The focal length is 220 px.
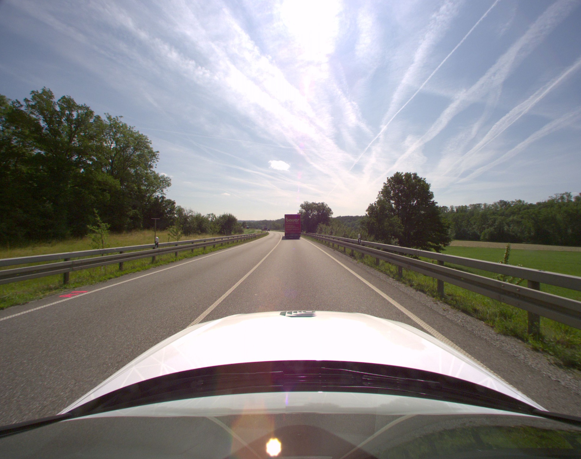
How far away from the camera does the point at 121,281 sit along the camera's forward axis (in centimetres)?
675

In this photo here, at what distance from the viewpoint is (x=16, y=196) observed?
26.6m

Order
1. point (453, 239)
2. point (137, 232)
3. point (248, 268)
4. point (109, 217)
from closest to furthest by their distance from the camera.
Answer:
point (248, 268) < point (109, 217) < point (137, 232) < point (453, 239)

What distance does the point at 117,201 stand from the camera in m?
43.0

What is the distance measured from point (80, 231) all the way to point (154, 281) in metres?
38.2

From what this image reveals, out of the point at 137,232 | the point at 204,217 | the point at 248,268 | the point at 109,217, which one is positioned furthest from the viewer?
the point at 204,217

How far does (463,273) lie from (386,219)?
1516 inches

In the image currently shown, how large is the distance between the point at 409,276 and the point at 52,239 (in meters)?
41.5

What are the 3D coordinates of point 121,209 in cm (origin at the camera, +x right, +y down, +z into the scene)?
(-3217, -370, 4238)

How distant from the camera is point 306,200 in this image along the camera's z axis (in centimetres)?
6004

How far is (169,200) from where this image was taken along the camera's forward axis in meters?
54.8

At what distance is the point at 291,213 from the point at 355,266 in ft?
86.3

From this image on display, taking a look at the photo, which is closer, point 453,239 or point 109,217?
point 109,217

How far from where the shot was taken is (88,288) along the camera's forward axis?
5887mm

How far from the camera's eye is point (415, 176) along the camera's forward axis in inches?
2111

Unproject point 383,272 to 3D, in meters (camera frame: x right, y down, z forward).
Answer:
(3.22, 1.45, 7.41)

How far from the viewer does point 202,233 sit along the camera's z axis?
62151mm

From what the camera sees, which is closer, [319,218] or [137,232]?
[137,232]

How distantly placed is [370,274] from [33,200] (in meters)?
40.5

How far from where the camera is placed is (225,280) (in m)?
6.49

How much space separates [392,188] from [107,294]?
58717mm

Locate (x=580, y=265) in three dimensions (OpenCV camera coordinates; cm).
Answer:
(8206, 999, 5977)

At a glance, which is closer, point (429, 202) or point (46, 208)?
point (46, 208)
